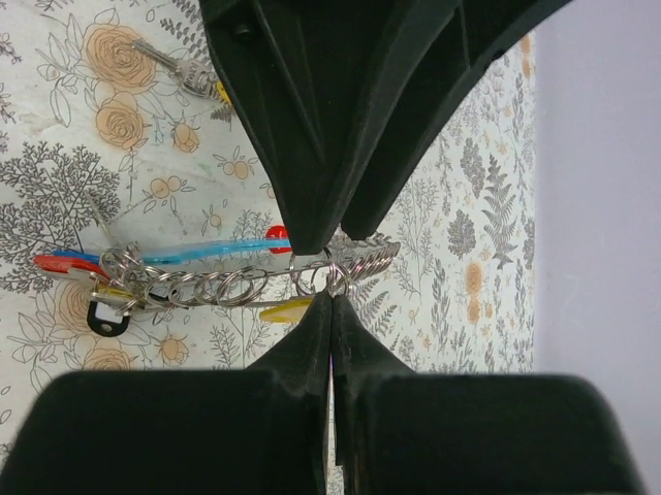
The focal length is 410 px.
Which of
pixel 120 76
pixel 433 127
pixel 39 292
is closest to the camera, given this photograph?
pixel 433 127

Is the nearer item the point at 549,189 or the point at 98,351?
the point at 98,351

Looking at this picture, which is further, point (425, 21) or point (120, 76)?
point (120, 76)

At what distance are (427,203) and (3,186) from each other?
0.357 metres

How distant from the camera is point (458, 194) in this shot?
47.9 cm

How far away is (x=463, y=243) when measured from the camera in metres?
0.485

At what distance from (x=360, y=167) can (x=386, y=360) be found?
58mm

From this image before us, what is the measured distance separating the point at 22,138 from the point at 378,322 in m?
0.299

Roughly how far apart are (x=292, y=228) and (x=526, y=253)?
1.810 feet

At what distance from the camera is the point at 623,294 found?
1.822ft

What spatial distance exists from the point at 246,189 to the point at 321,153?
7.30 inches

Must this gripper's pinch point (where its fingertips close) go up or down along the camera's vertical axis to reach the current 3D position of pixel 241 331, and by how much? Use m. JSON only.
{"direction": "down", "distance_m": 0.039}

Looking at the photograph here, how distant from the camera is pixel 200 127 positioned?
0.893 feet

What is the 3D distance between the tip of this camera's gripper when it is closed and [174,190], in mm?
162

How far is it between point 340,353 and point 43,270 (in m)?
0.199

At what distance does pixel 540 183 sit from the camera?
639mm

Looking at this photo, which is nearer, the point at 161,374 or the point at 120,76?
the point at 161,374

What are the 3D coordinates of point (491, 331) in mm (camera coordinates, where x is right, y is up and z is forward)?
(206, -104, 529)

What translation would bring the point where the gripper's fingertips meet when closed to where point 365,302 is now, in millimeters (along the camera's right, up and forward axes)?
(29, -28, 224)

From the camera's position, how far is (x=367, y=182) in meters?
0.153

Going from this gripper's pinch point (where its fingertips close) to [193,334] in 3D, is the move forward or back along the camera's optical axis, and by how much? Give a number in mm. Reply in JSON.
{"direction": "forward", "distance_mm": 119}

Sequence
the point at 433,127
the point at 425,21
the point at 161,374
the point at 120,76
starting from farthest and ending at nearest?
the point at 120,76 > the point at 433,127 > the point at 425,21 > the point at 161,374

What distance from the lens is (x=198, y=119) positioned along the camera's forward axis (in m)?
0.271

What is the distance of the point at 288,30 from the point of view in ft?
0.362

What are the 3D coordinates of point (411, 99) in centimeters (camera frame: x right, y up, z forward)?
(2.6, 5.1, 13.5)

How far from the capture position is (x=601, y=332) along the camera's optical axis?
1.881 ft

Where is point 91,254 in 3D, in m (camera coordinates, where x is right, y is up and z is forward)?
(-0.138, -0.001, 0.229)
